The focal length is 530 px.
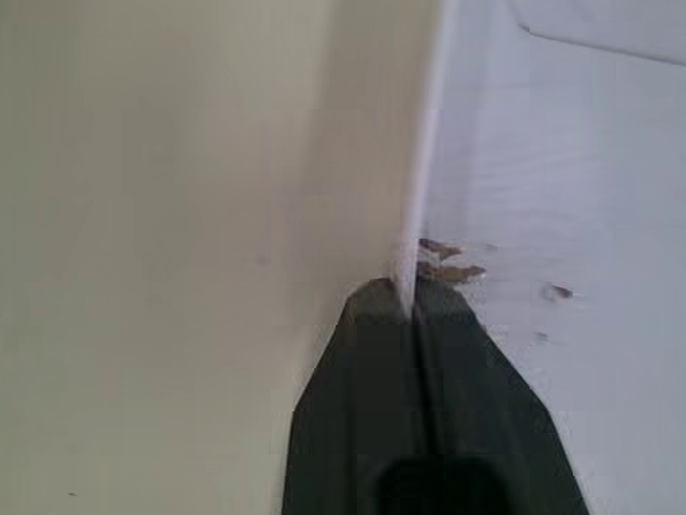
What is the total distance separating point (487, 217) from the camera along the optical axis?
10.0cm

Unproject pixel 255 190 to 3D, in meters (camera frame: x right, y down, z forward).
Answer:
(-0.016, -0.012, 0.099)

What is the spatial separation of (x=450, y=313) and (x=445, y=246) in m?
0.024

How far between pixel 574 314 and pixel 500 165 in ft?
0.110

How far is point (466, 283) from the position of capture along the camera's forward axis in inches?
4.02

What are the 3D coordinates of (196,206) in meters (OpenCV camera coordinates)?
(-0.028, -0.010, 0.101)

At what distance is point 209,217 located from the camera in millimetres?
101

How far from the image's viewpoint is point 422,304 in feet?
0.259

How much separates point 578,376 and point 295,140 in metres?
0.073

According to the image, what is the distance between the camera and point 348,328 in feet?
0.246

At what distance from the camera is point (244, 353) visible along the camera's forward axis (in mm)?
104

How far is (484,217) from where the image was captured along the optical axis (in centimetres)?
10.0

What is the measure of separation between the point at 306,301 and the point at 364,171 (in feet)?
0.088

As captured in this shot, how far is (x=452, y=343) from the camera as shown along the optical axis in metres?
0.072

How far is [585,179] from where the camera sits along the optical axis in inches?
4.04

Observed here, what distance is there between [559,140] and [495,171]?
15 millimetres

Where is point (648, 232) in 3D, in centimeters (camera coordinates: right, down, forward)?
(6.1, -0.5, 10.4)

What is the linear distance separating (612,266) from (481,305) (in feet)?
0.089
